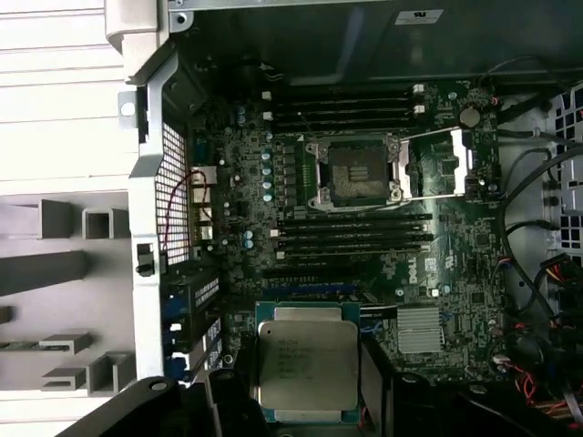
does the socket seen at (354, 174) sit further than 20 cm away from the lens
[A] Yes
[B] No
A
From this vantage point, how far off is the cpu seen at (307, 363)?
[A] 30.6 cm
[B] 7.6 cm
[C] 15.2 cm
[D] 3.8 cm
C
Find the distance between the socket seen at (354, 174) and the surface at (65, 33).
[A] 34.6 cm
[B] 59.0 cm
A
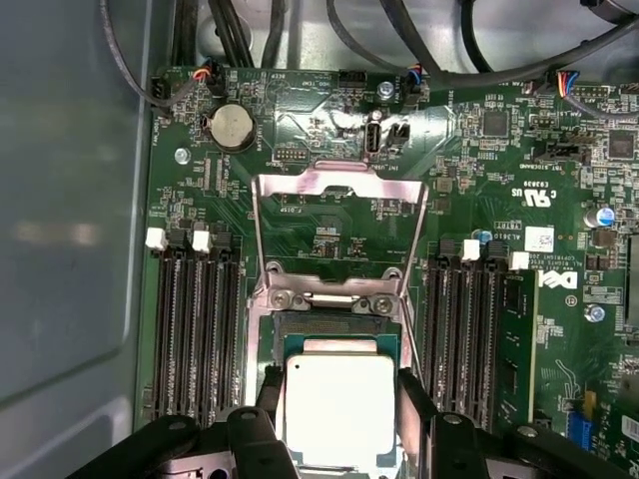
does the cpu seen at (337, 407) sit further than 9 cm away from the lens
[A] No
[B] Yes
B
From this vantage point, how far off is the surface at (290, 186)?
[A] 13.9 cm
[B] 6.9 cm
A
Find the distance between the surface at (445, 331) and the cpu seen at (337, 407).
[A] 6.4 cm
[B] 28.1 cm
[C] 3.1 cm
[D] 13.4 cm
A
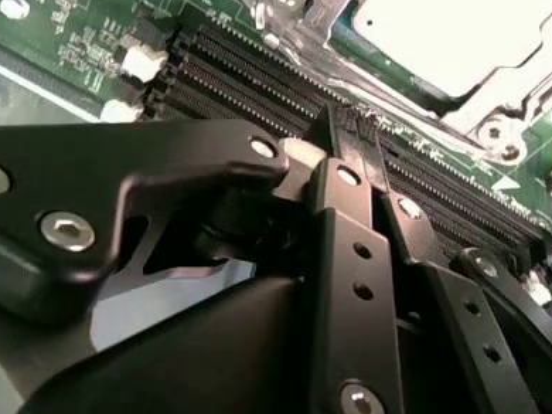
does the socket seen at (486, 118) sit further than 9 cm away from the lens
[A] No
[B] Yes
B
From this vantage point, how far off is the surface at (263, 352)?
[A] 4.0 cm
[B] 15.1 cm
[C] 2.1 cm
[D] 7.8 cm
D
Find the distance between the socket seen at (486, 118) and the surface at (263, 352).
[A] 11.5 cm
[B] 17.3 cm
A
